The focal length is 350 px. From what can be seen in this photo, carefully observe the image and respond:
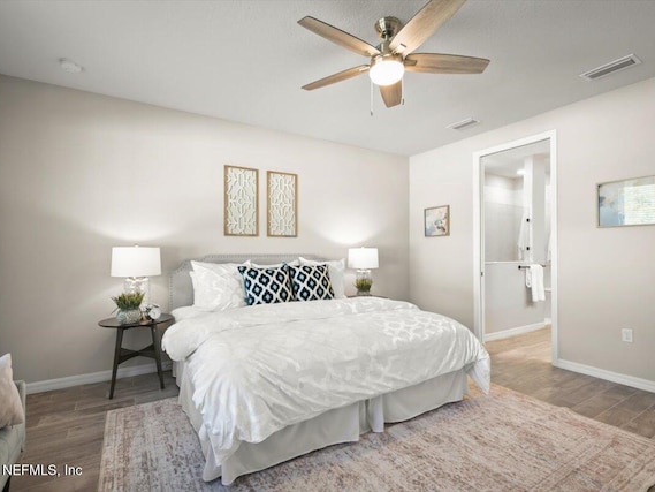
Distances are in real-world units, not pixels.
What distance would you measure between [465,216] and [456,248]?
45 centimetres

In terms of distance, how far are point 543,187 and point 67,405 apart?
647 cm

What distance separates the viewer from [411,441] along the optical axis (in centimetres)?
216

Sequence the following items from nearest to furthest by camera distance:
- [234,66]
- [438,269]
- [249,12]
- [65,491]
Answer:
[65,491] → [249,12] → [234,66] → [438,269]

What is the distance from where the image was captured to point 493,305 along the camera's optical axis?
15.9 ft

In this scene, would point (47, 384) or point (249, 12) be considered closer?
point (249, 12)

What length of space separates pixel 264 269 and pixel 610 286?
3.26 metres

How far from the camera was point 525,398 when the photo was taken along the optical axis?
2.82m

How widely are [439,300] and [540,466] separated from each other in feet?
10.0

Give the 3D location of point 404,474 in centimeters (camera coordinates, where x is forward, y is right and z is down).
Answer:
(186, 41, 122)

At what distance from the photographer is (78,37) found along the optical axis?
7.80 feet

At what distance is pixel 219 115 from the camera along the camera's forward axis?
12.3ft

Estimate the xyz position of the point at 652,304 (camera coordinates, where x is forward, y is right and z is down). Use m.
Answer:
(3.00, 2.77, 0.50)

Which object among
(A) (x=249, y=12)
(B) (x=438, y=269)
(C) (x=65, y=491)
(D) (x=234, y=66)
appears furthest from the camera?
(B) (x=438, y=269)

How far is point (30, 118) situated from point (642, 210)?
5348 millimetres

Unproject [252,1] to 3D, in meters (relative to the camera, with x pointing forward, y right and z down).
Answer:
(2.06, -0.45, -1.45)

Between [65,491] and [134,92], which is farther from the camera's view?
[134,92]

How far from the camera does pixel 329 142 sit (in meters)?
4.63

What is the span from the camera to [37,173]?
9.69ft

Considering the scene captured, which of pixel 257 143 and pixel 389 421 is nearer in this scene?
pixel 389 421

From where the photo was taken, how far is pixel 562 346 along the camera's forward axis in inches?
141

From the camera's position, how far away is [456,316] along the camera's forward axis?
4693mm

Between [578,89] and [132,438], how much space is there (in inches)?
178
